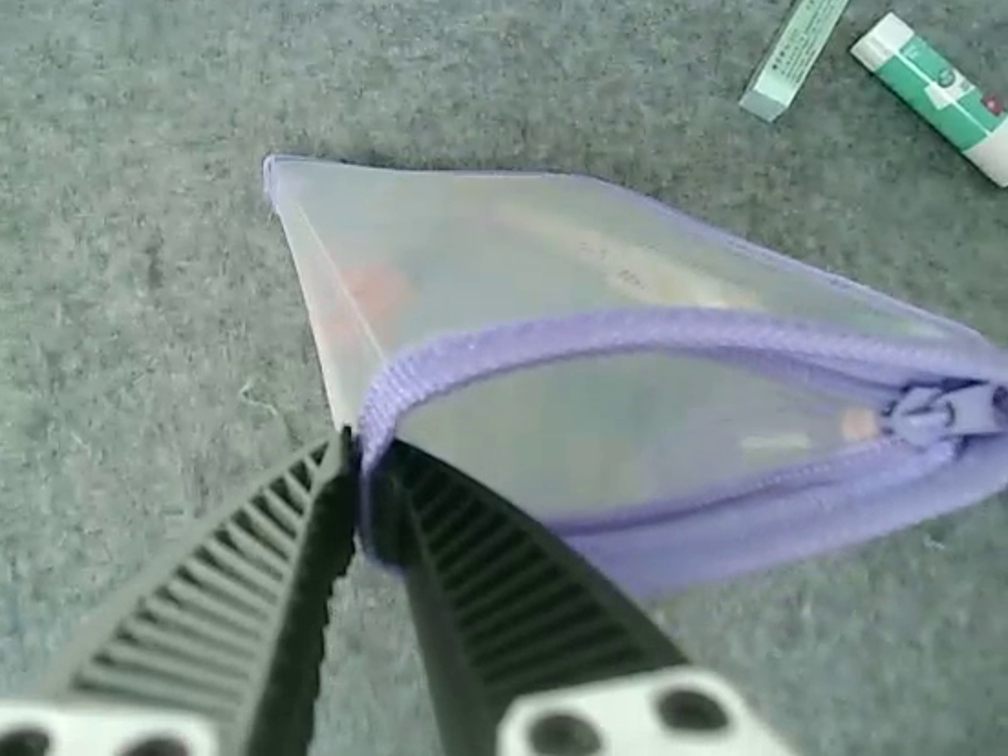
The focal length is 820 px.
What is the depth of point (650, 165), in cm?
33.4
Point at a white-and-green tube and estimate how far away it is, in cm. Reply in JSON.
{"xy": [937, 70], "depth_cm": 32.8}
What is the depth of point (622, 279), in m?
0.291
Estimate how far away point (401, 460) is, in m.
0.124
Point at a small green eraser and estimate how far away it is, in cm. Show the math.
Pixel: (798, 46)
Endpoints: (778, 36), (817, 59)
Size in pixels = sqrt((817 - 778)^2 + (59 - 36)^2) = 45 px
Physical size: about 1.8 cm
Distance = focal length * physical size / size in pixels = 820 * 1.8 / 45 = 32.8 cm
